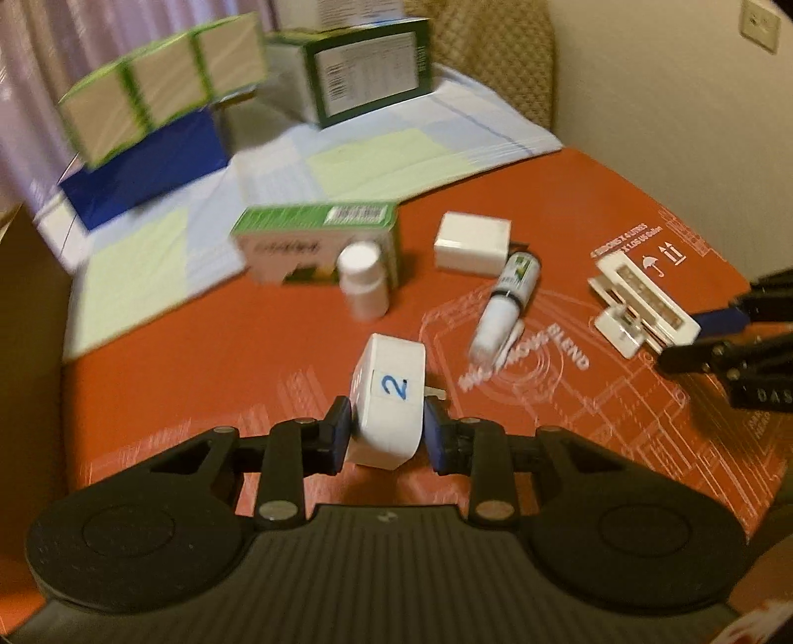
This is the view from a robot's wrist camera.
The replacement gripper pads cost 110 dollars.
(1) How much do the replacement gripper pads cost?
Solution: The replacement gripper pads cost 110 dollars.
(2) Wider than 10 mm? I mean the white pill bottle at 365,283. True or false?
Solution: true
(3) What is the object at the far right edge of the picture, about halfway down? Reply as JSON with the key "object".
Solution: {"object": "black gripper jaws"}
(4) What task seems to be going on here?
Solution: A gripper seems to be picking up or moving a small white item on a table.
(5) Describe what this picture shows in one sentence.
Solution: A black gripper holds a small white object over an orange-red surface scattered with boxes and small containers, with a pale checked cloth behind them and another black gripper at the right.
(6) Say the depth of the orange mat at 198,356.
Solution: 242 mm
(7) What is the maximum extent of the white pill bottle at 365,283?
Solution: 53 mm
